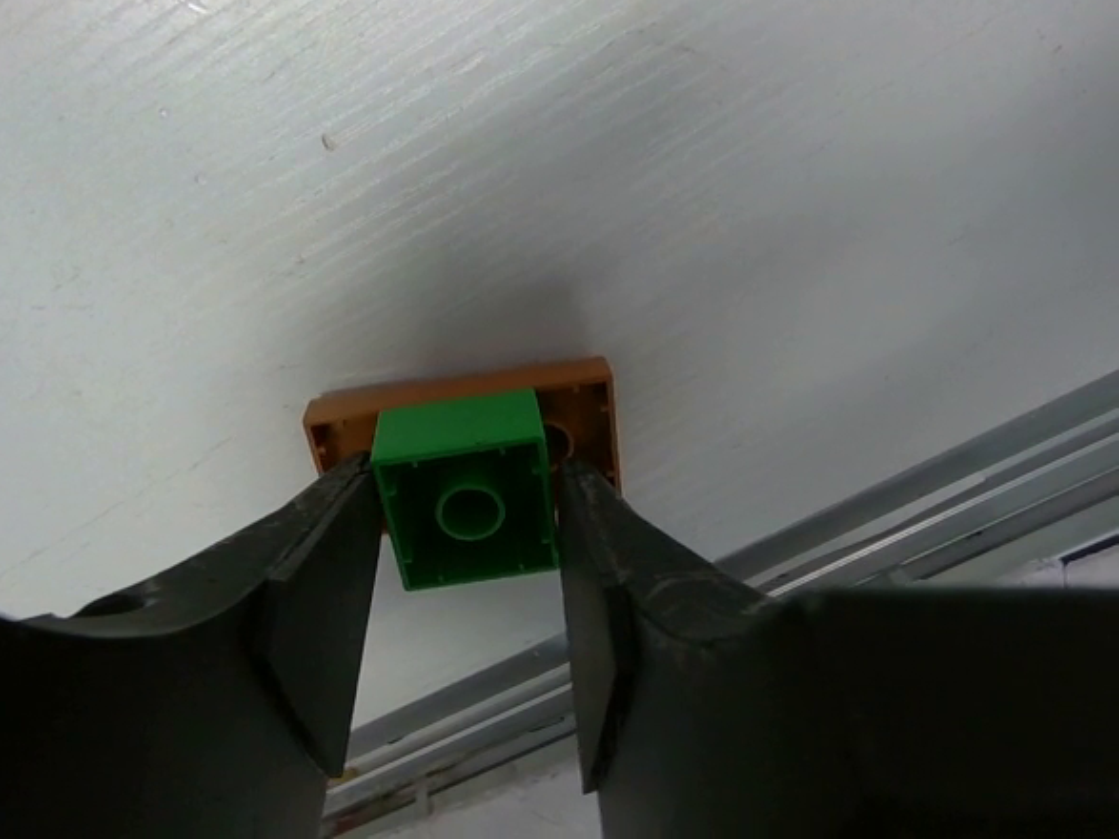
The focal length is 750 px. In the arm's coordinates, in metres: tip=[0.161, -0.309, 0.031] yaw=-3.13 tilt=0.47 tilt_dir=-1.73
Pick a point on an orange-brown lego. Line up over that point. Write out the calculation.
Orange-brown lego: pixel (574, 391)
Going straight down, the gripper lands at: (467, 472)
Offset right in the image ≈ 0.023 m
Offset up in the image ≈ 0.012 m
Image right, in the arm's axes = (cos(yaw), sin(yaw)) = (cos(-3.13), sin(-3.13)) = (-1.000, -0.012)
Image up, in the arm's axes = (-sin(yaw), cos(yaw)) = (0.012, -1.000)
Move = offset right · image right + offset up · image up = 0.023 · (-1.000, -0.012) + 0.012 · (0.012, -1.000) = (-0.023, -0.012) m
Goal = tip + move = (0.161, -0.309) + (-0.023, -0.012) = (0.138, -0.321) m
Length of the move = √((-0.023)² + (-0.012)²) = 0.026 m
Lined up before the move (within 0.02 m)? 0.026 ≥ 0.02, so no
